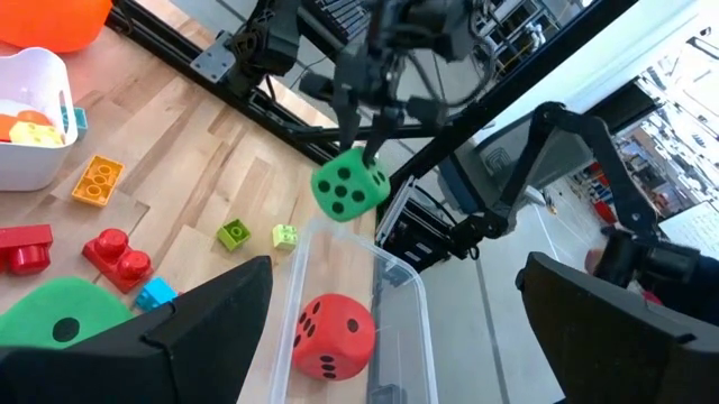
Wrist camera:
What is the current distance between the fingertips and the red block at (x=120, y=263) (m)? Tell me briefly.
0.362 m in a straight line.
how to center the jaws on the yellow block at (x=28, y=134)? left or right, up or down, how much
I need it in m. Tell me briefly.
0.332 m to the left and 0.002 m up.
Which horizontal and vertical shift centers the end effector on the blue block at (x=158, y=293) (m)? Reply in plain English.
0.219 m to the left and 0.156 m down in the gripper frame.
How far is the blue block at (x=158, y=293) in front of your fingers, counting only the gripper's forward direction (m)? Tell me briefly.
About 0.219 m, forward only.
Along the gripper's forward direction, how far do the fingertips have left to the yellow block at (x=28, y=134) (m)? Tell me briefly.
Approximately 0.250 m.
